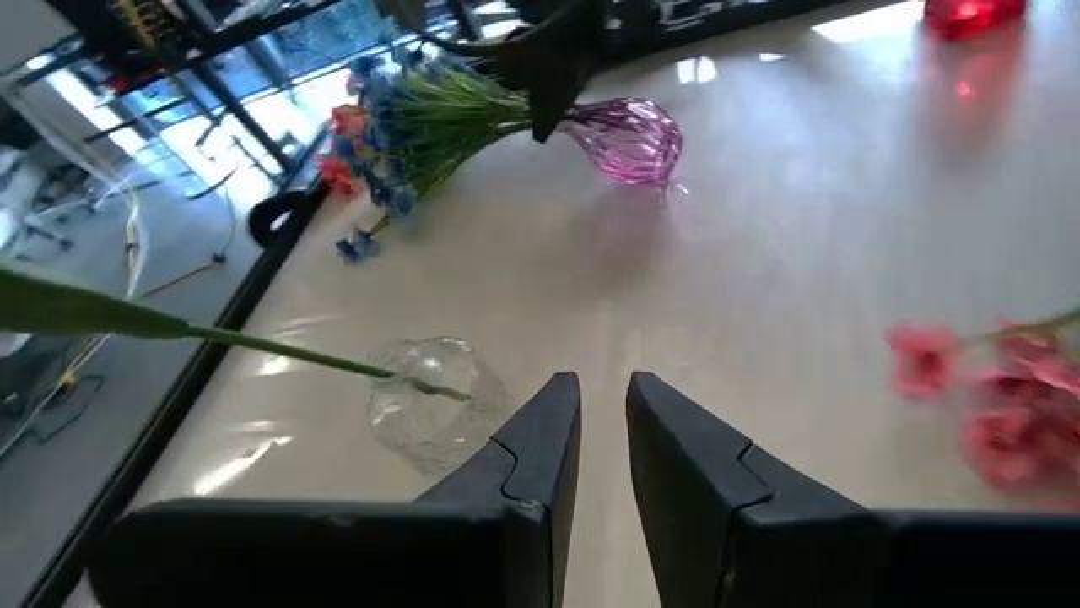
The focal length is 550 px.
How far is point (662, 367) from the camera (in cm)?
32.8
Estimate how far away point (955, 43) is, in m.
0.414
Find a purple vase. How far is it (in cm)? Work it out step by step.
Pixel: (625, 132)
Edges: (601, 171), (650, 102)
Apparent span = sqrt((650 - 601)^2 + (171 - 102)^2) = 85 px
Real span: about 6.4 cm
Distance = focal length * real span / apparent span = 550 * 6.4 / 85 = 41.4 cm
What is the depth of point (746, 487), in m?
0.063
